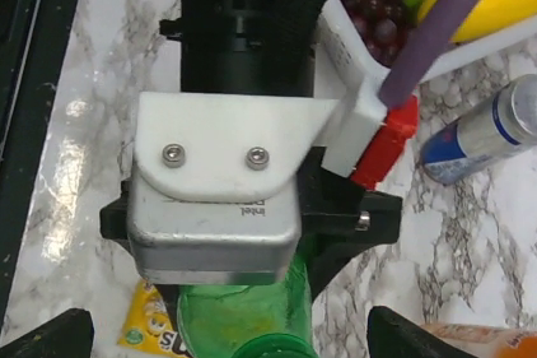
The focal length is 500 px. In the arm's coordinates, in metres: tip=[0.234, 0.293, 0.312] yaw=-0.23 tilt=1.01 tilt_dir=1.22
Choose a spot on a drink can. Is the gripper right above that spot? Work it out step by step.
Drink can: pixel (526, 115)
Spot straight below the gripper: (215, 320)
Gap right in the picture ≈ 0.240 m
Gap up in the picture ≈ 0.142 m
Picture right, in the arm's axes = (cos(yaw), sin(yaw)) = (cos(-0.23), sin(-0.23)) = (0.974, -0.228)
Picture up, in the arm's axes = (-sin(yaw), cos(yaw)) = (0.228, 0.974)
Move = gap right × picture right + gap up × picture up = 0.240 × (0.974, -0.228) + 0.142 × (0.228, 0.974) = (0.266, 0.084) m
New position = tip + move = (0.234, 0.293) + (0.266, 0.084) = (0.500, 0.377) m
Length of the move = √(0.266² + 0.084²) = 0.279 m
Lined up (within 0.02 m)? 0.279 ≥ 0.02, so no
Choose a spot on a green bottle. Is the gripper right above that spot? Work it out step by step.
Green bottle: pixel (248, 334)
Spot straight below the gripper: (215, 320)
Gap right in the picture ≈ 0.010 m
Gap up in the picture ≈ -0.005 m
Picture right, in the arm's axes = (cos(yaw), sin(yaw)) = (cos(-0.23), sin(-0.23)) = (0.974, -0.228)
Picture up, in the arm's axes = (-sin(yaw), cos(yaw)) = (0.228, 0.974)
Move = gap right × picture right + gap up × picture up = 0.010 × (0.974, -0.228) + (-0.005) × (0.228, 0.974) = (0.009, -0.007) m
New position = tip + move = (0.234, 0.293) + (0.009, -0.007) = (0.243, 0.286) m
Length of the move = √(0.009² + (-0.007)²) = 0.011 m
Lined up (within 0.02 m)? 0.011 < 0.02, so yes
